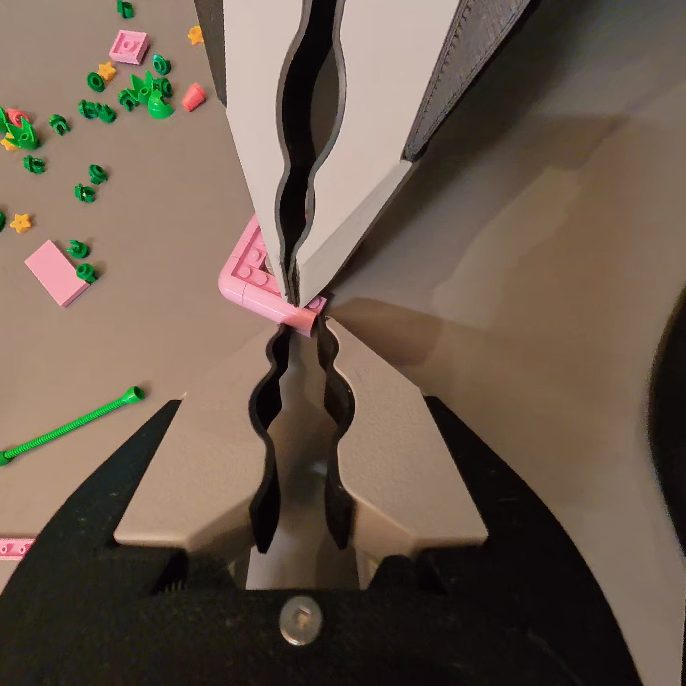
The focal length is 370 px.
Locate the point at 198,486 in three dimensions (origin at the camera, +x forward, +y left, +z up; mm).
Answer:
(69, 29, -29)

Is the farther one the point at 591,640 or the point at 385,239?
the point at 385,239

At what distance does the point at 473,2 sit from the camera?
81 mm

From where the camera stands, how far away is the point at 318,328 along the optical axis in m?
0.15

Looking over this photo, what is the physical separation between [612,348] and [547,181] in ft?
0.24

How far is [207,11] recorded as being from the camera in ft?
0.33

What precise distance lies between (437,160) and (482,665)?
17.6 cm

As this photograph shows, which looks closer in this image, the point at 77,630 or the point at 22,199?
the point at 77,630

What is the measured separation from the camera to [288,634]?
0.150 ft

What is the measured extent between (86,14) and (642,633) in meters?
0.37

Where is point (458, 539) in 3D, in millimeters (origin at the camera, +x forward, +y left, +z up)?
(64, -20, -35)

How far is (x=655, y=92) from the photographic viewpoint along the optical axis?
177 millimetres

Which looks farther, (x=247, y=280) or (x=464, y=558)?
(x=247, y=280)

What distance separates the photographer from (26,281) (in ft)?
0.53

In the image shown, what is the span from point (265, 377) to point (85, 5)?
255mm

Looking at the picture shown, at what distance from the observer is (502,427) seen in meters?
0.14

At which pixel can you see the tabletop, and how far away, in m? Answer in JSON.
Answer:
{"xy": [154, 348], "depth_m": 0.152}

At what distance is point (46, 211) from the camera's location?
0.17m
